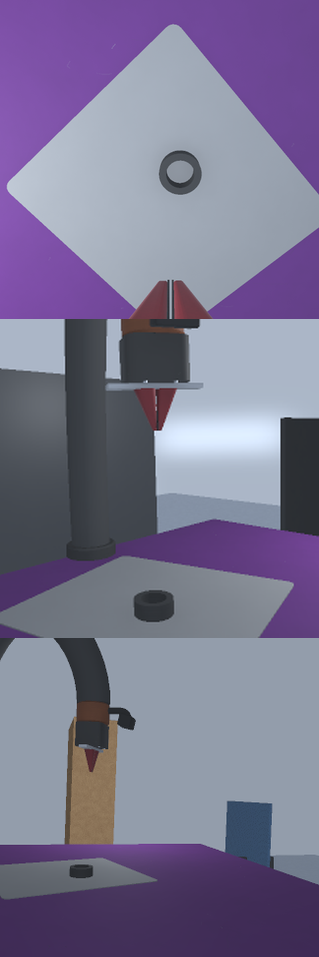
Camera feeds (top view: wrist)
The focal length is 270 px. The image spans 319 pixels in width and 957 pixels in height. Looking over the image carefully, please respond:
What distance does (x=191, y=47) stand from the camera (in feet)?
0.947

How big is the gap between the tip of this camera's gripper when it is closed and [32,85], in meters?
0.284

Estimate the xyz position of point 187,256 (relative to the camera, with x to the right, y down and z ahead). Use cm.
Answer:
(3.7, 12.5, 34.3)

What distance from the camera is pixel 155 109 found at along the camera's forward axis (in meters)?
0.305

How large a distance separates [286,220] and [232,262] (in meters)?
0.088

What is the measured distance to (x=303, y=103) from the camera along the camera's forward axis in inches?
11.64

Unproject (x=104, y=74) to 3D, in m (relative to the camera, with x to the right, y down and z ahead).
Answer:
(-0.061, -0.095, 0.302)

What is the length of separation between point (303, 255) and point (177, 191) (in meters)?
0.191

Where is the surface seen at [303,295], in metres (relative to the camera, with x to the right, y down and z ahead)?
(0.194, 0.183, 0.348)

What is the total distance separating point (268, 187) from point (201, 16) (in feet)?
0.688

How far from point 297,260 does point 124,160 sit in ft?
0.845

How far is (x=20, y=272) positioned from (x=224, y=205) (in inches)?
11.02

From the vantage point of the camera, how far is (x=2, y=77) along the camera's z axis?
1.014 ft

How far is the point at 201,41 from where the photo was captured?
28.8cm

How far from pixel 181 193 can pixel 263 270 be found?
6.27 inches

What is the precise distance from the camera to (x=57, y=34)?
296 millimetres

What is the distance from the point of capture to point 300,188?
0.315 meters

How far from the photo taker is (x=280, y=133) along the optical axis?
30.4 centimetres

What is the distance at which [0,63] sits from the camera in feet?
1.003
